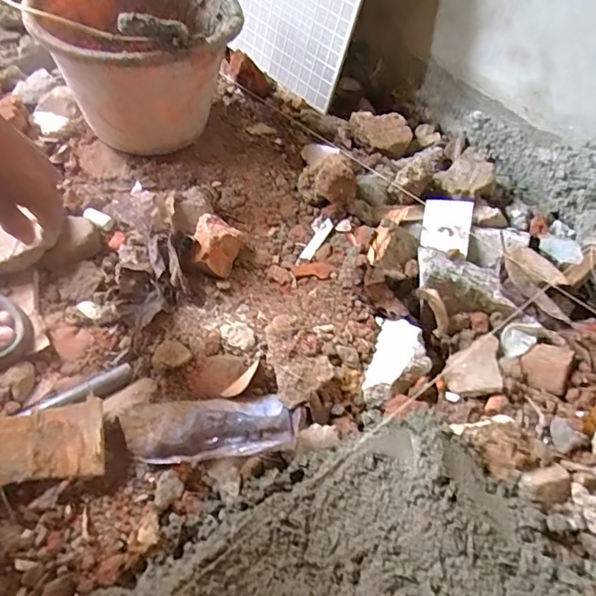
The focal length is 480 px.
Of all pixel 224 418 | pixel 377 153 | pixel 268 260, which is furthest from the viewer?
pixel 377 153

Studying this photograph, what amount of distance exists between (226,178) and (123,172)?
0.521 ft

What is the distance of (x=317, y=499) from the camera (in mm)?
425

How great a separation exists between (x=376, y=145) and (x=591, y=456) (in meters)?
0.536

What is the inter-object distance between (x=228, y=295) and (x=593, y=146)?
0.528 meters

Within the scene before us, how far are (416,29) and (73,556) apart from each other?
0.874 meters

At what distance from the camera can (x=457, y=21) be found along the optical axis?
0.755 meters

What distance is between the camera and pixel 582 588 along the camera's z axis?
0.394m

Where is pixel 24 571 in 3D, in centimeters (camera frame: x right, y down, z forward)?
(-23.6, 23.5, 41.9)

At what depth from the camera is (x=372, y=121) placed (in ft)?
2.534

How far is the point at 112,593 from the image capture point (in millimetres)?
398

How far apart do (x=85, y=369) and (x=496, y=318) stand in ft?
1.624

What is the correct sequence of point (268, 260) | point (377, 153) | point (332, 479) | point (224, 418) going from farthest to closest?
point (377, 153) → point (268, 260) → point (224, 418) → point (332, 479)

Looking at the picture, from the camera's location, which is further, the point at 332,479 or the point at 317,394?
the point at 317,394

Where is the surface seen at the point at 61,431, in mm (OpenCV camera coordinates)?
(-229, 128, 466)

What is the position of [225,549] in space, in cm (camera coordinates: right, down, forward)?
(-6.0, 20.8, 40.2)

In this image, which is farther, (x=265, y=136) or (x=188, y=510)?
(x=265, y=136)

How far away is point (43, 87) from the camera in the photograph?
0.839 meters

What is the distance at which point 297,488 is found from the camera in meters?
0.431

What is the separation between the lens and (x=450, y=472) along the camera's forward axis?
1.440 feet

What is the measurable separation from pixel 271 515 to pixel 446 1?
79.5 centimetres

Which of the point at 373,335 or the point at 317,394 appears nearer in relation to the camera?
the point at 317,394

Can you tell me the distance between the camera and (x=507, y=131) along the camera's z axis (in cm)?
72.5
